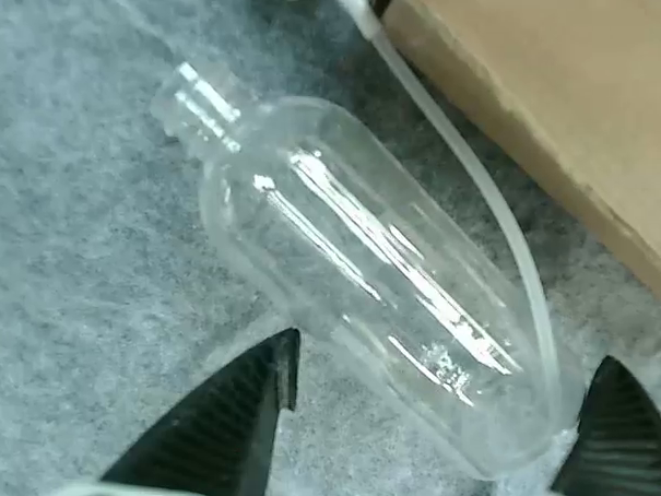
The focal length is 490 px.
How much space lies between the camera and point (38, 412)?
14.3 cm

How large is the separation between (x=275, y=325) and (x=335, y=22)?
79mm

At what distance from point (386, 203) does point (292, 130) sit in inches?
1.18

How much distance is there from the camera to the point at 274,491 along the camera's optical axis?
15.2 centimetres

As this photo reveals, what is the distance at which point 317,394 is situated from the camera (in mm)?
144

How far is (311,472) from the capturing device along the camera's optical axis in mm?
151

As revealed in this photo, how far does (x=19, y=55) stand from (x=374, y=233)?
95 millimetres

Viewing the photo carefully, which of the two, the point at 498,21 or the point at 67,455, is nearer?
the point at 498,21

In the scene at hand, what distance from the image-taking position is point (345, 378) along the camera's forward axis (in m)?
0.14

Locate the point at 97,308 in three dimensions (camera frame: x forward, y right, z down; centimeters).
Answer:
(13.5, -6.3, 1.6)

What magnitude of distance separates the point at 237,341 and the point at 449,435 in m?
0.07

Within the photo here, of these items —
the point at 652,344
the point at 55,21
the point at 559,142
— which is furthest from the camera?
the point at 652,344

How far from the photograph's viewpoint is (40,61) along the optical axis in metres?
0.12

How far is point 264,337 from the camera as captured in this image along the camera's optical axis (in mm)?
138

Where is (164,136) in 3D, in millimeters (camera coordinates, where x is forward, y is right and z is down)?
(123, -41, -28)

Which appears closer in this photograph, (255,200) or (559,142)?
(559,142)

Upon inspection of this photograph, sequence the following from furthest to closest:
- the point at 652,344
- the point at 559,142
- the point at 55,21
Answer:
the point at 652,344
the point at 55,21
the point at 559,142

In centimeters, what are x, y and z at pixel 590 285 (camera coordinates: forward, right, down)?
(13.5, 7.2, 1.0)

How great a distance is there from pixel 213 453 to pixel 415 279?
2.72 inches

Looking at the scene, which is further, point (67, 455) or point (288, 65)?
point (67, 455)

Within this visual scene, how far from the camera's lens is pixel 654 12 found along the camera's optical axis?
0.383 ft

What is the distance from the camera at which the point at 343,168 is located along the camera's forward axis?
12.4 cm

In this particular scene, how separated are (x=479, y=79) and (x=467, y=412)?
10.0cm
